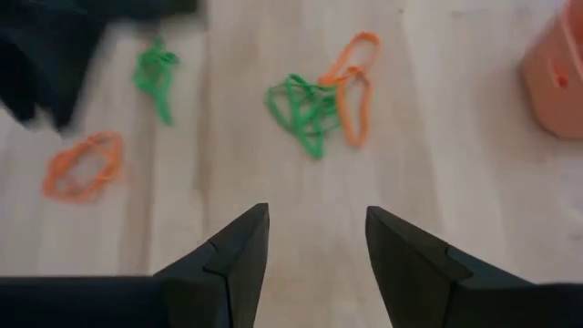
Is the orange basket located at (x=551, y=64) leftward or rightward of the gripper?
right
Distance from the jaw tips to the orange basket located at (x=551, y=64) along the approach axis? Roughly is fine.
about 14cm
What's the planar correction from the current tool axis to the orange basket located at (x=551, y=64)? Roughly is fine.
right 18cm, up 5cm
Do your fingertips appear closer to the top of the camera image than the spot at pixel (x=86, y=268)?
yes
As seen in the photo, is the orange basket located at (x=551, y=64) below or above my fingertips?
above
